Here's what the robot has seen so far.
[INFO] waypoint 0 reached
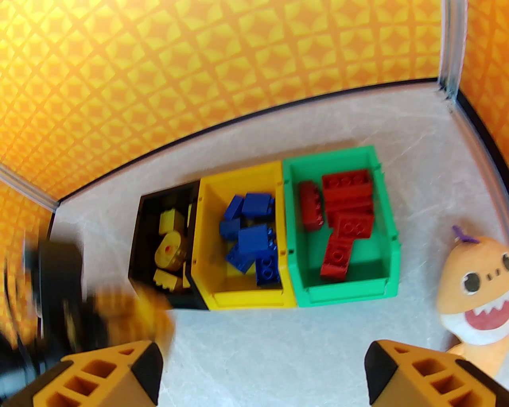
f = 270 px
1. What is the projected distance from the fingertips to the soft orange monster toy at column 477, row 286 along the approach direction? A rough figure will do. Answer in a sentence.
The soft orange monster toy at column 477, row 286 lies ahead of the gripper tips, along the gripper axis, by 8 centimeters.
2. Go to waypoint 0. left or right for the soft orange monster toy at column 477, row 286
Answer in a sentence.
For alignment with the soft orange monster toy at column 477, row 286, the direction of travel is right.
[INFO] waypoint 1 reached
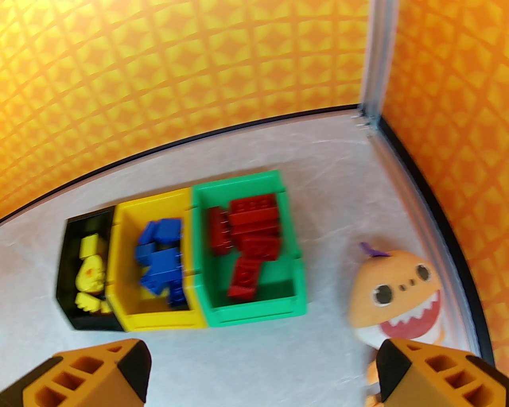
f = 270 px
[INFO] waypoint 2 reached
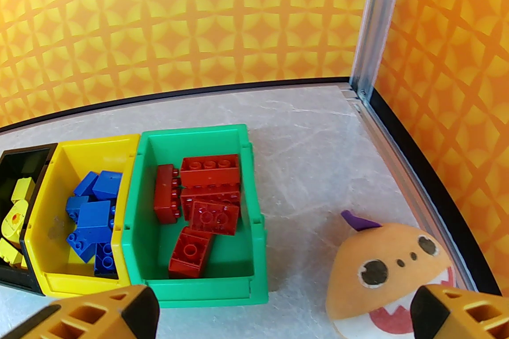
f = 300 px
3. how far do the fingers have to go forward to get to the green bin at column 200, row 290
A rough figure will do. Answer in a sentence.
Moving straight along its axis, the tool tip reaches the level of the green bin at column 200, row 290 after 9 centimeters.
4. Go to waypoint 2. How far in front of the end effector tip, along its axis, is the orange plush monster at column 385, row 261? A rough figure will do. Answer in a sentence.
The approach depth from the fingertips to the orange plush monster at column 385, row 261 is about 9 centimeters.
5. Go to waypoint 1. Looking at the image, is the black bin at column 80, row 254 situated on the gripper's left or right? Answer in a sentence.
The black bin at column 80, row 254 lies to the gripper's left.
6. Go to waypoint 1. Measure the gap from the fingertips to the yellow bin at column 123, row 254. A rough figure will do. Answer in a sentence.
Distance from the claw tips to the yellow bin at column 123, row 254 is estimated at 31 centimeters.
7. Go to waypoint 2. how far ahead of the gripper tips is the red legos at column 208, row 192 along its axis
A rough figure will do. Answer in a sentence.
The remaining forward travel before the fingers are even with the red legos at column 208, row 192 is 20 centimeters.
